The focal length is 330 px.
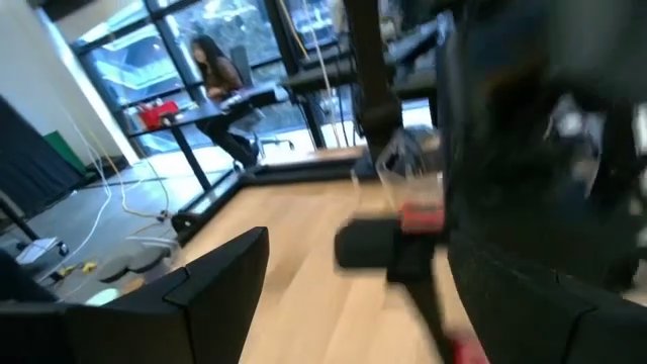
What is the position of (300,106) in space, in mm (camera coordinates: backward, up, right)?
(-2410, 577, -190)

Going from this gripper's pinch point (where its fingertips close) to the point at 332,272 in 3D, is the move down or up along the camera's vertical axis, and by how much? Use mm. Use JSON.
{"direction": "down", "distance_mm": 104}

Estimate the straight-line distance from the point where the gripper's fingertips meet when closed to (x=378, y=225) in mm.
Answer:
90

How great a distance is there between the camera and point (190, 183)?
11.811 ft

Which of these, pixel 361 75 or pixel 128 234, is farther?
pixel 128 234

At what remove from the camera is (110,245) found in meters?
2.859

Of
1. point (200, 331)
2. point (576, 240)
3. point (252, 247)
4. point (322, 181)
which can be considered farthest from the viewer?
point (322, 181)

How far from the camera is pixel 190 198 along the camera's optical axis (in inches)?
127.16

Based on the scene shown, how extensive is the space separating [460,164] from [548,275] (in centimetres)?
9.7

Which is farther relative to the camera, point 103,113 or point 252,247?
point 103,113

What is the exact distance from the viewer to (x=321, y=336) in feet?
1.224

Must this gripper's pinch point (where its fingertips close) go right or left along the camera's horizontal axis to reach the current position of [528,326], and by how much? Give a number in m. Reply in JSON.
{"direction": "right", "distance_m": 0.033}

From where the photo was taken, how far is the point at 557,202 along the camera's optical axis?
5.15 inches

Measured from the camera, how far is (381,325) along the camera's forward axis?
0.363 metres

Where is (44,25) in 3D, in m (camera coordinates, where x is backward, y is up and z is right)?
(-4.141, 2.036, -3.597)

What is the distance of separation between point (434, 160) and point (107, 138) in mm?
5457

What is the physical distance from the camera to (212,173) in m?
3.570

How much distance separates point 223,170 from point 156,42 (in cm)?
184.0

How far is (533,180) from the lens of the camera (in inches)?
5.68

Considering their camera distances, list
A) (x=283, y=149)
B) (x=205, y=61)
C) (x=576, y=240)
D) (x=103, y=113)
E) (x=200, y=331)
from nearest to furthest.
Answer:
(x=200, y=331) → (x=576, y=240) → (x=205, y=61) → (x=283, y=149) → (x=103, y=113)

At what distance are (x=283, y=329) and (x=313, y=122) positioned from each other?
6.959ft

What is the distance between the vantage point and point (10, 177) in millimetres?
4035

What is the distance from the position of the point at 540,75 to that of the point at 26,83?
5.900 metres

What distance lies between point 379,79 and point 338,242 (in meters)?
0.385

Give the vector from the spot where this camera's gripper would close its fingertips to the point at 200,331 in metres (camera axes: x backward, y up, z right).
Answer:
(0.045, -0.010, -0.035)

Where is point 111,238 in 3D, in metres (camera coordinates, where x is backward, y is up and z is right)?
(-2.981, -0.487, -1.975)

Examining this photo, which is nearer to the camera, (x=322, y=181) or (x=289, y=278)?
(x=289, y=278)
